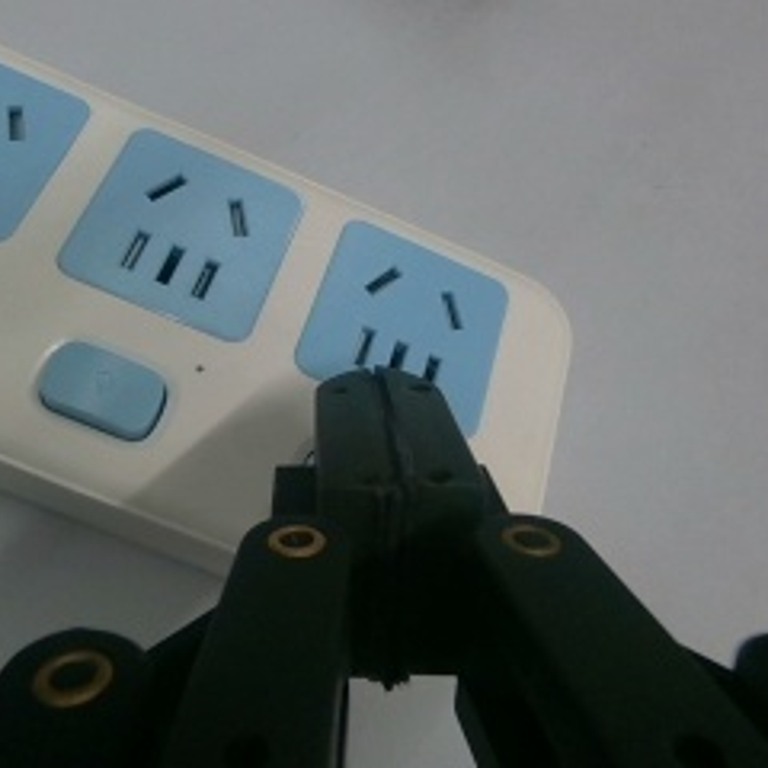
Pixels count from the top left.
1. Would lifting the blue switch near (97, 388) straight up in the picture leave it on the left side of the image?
Yes.
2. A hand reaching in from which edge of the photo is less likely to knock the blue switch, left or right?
Right.
